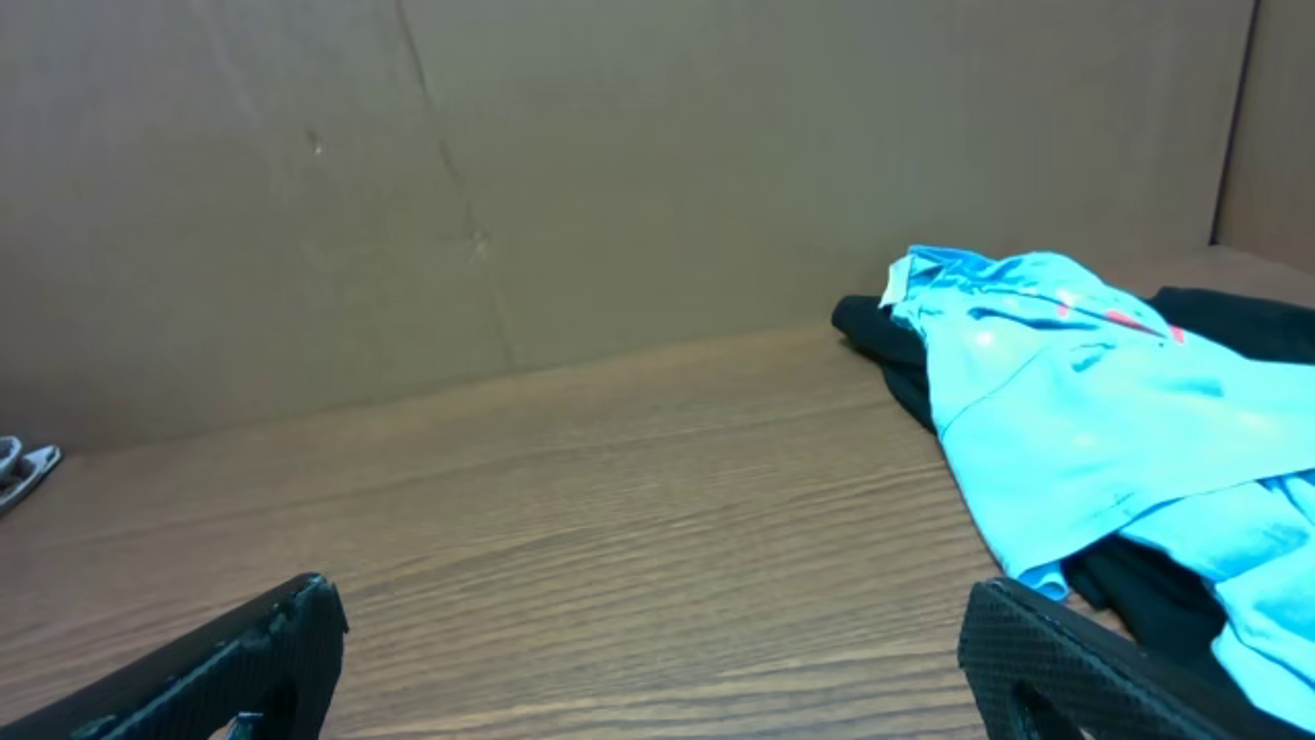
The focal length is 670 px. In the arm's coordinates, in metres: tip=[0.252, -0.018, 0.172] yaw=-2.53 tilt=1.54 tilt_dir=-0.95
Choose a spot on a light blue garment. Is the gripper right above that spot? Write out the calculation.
Light blue garment: pixel (1116, 428)
Going straight down, the gripper lands: below the picture
Offset right in the picture ≈ 0.211 m
Offset up in the picture ≈ 0.217 m
Picture right, in the arm's axes = (cos(yaw), sin(yaw)) = (cos(-2.53), sin(-2.53)) = (-0.819, -0.574)
Picture up, in the arm's axes = (-sin(yaw), cos(yaw)) = (0.574, -0.819)
Move = offset right × picture right + offset up × picture up = 0.211 × (-0.819, -0.574) + 0.217 × (0.574, -0.819) = (-0.048, -0.299) m
New position = tip + move = (0.252, -0.018) + (-0.048, -0.299) = (0.204, -0.317) m
Distance to move = √((-0.048)² + (-0.299)²) = 0.303 m
Lined up (within 0.02 m)? 0.303 ≥ 0.02, so no
